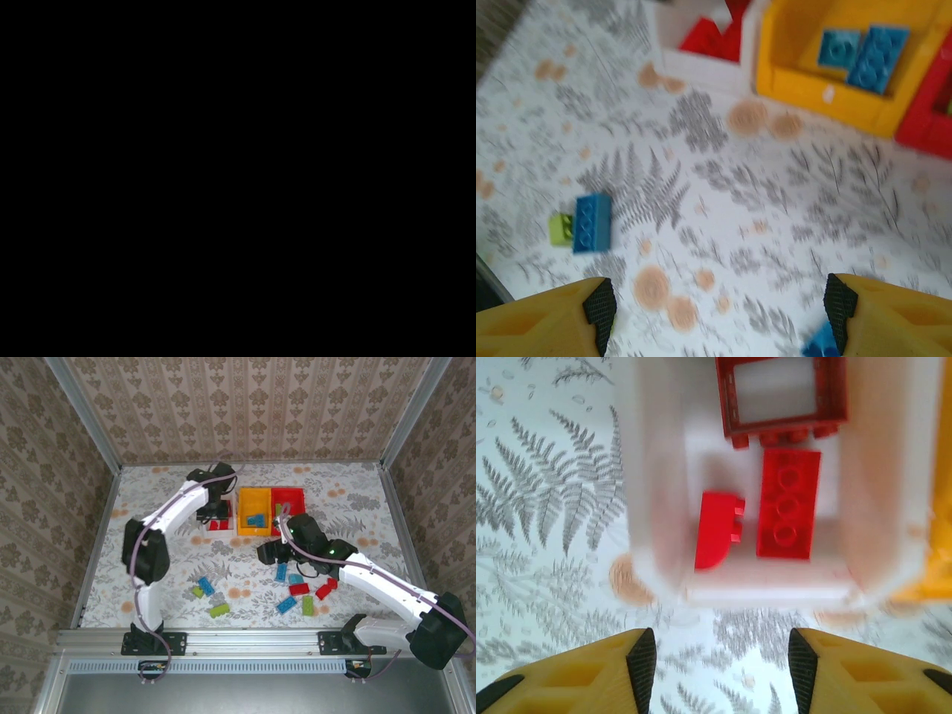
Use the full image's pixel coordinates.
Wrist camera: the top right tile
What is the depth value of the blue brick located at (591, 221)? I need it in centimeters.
30.6 cm
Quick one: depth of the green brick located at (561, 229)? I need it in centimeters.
30.6 cm
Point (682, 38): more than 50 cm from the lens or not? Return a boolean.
False
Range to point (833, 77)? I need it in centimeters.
26.9 cm
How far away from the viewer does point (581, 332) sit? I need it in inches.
2.9 in
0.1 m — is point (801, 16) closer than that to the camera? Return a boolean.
False
